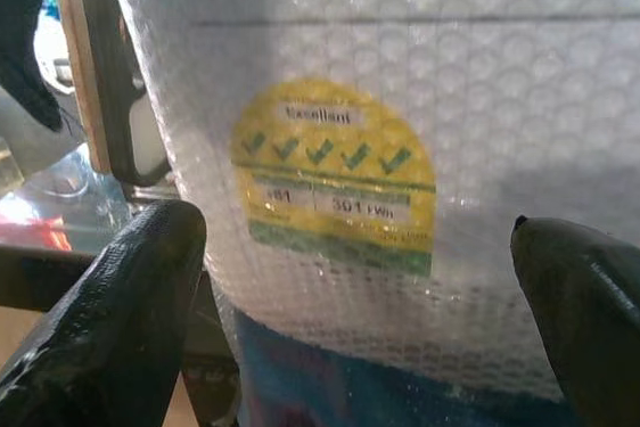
**What's the camera depth reading for the yellow energy sticker? [cm] Say it as you would aloud.**
Sixteen centimetres.

**How wide is the yellow energy sticker, so I know how far to open the claw? [cm] Say it as you would aloud.**
Eight centimetres.

